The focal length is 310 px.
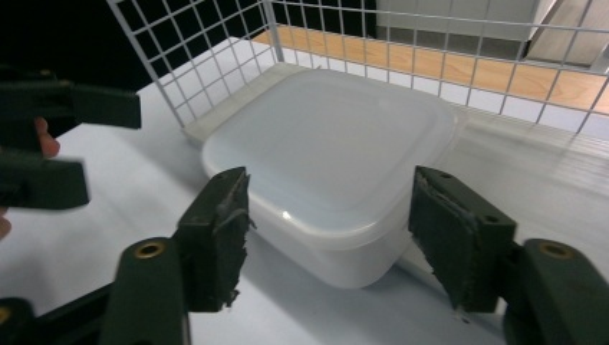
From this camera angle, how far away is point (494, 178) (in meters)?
0.206

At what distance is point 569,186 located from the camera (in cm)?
19.3

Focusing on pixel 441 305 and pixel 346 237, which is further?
pixel 441 305

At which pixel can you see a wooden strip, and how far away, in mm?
(431, 65), 357 mm

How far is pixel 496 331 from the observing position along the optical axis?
0.522ft

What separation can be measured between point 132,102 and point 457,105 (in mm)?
255

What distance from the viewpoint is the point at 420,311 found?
174 mm

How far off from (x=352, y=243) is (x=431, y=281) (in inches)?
2.78

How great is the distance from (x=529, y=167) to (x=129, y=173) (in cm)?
34.5

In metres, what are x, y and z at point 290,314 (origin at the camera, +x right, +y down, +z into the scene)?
(-0.008, 0.086, 0.188)

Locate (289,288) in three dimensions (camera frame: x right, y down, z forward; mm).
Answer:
(-9, 74, 199)

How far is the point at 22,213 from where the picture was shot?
0.300 meters

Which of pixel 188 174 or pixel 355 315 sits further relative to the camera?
pixel 188 174

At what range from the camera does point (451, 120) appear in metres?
0.185

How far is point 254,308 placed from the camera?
0.639ft

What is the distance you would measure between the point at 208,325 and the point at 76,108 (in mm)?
159

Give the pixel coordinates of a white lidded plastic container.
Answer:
(331, 151)

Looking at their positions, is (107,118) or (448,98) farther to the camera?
(448,98)

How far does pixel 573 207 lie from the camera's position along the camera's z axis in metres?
0.182
